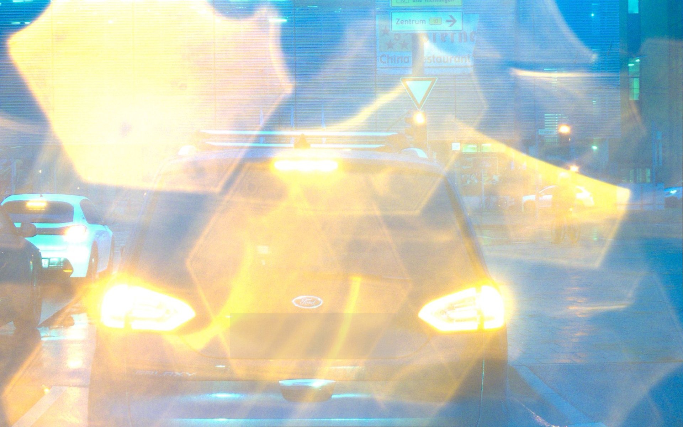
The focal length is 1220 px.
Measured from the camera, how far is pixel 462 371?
4753 millimetres

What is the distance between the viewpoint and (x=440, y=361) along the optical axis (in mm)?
4677

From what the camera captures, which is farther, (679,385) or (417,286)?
(679,385)

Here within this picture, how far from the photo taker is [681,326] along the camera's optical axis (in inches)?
494

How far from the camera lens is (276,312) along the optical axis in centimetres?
472

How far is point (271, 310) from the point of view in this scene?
4694 mm

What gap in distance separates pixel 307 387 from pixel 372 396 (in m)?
0.25

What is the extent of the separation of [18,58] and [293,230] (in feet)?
73.8

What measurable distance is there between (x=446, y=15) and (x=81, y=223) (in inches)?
468

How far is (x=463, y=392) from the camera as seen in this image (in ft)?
15.3

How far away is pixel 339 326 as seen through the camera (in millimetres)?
4709

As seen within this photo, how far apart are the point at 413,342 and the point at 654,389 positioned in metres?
5.09

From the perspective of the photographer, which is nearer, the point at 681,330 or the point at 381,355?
the point at 381,355

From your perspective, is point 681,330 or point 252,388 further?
point 681,330

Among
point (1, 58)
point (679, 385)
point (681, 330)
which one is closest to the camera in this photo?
point (679, 385)

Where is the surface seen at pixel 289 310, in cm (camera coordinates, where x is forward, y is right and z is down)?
(469, -19, 39)

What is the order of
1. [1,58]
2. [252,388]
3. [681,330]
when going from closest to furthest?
[252,388] → [681,330] → [1,58]

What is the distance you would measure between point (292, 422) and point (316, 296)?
49cm

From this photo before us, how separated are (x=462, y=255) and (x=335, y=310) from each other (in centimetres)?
54

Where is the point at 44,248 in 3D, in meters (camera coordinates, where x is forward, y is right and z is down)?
(17.73, -4.28, 0.57)

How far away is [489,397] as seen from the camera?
478 cm

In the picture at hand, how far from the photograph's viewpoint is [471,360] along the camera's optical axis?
15.6 feet

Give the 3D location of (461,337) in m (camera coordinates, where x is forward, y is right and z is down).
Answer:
(4.80, 0.48, 0.50)
